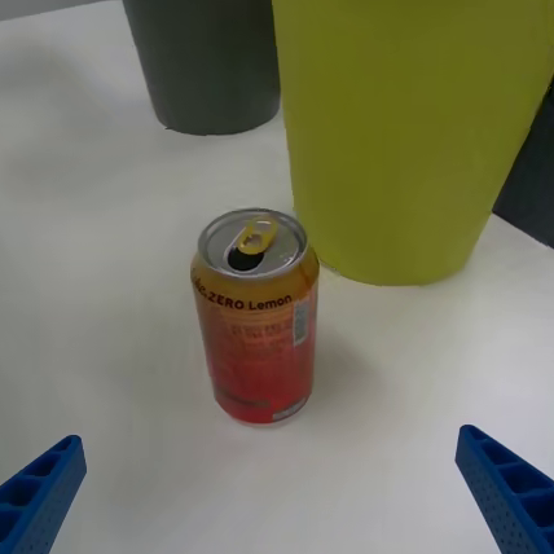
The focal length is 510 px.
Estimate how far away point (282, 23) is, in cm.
31.6
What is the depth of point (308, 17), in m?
0.287
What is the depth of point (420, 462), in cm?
29.8
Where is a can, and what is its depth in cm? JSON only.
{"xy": [255, 289], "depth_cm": 23.7}
